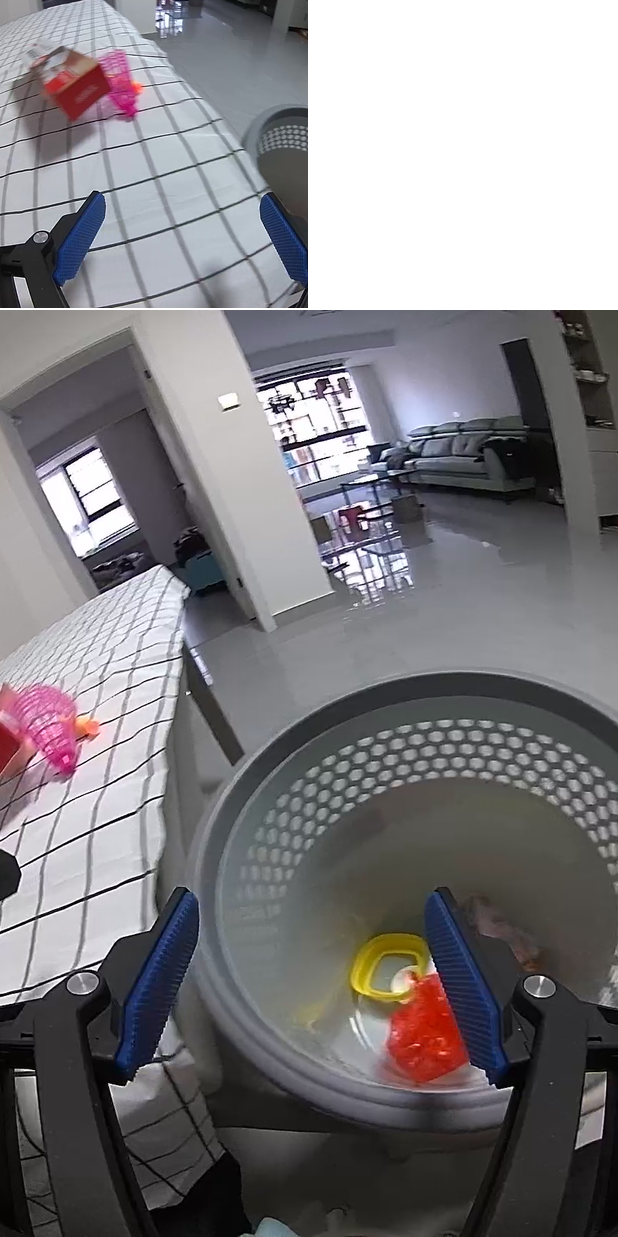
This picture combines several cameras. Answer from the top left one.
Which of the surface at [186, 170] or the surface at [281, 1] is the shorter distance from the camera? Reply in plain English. That's the surface at [186, 170].
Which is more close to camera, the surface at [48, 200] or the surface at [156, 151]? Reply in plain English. Should be the surface at [48, 200].
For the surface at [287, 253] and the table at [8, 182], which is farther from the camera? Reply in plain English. The more distant is the table at [8, 182].
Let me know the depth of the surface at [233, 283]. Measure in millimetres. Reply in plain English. It's 127 millimeters away.
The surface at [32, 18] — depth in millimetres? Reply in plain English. Somewhere near 663 millimeters.
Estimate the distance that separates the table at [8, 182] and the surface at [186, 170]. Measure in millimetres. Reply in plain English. My estimate is 187 millimeters.
